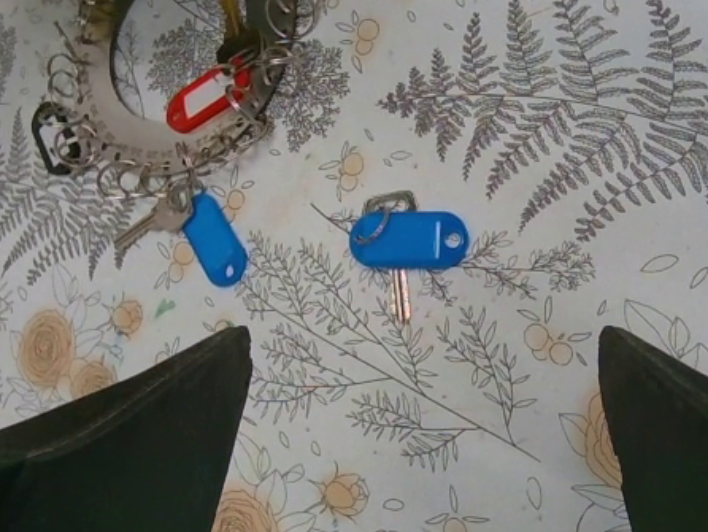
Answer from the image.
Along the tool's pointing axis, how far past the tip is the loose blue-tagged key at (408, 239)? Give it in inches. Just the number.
3.2
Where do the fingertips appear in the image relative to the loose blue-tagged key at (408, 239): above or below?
below
